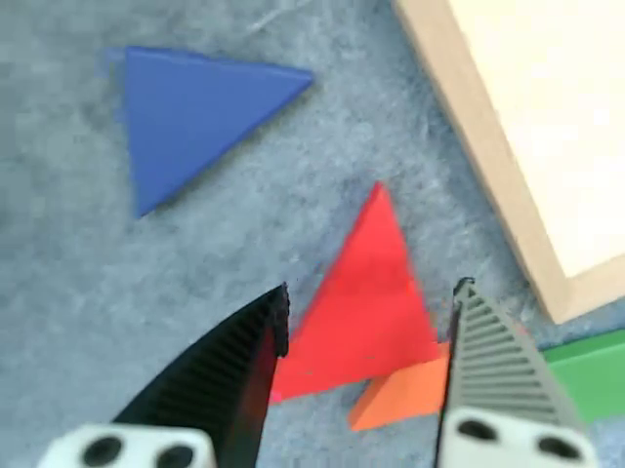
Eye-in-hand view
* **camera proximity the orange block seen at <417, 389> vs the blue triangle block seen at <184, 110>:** The blue triangle block
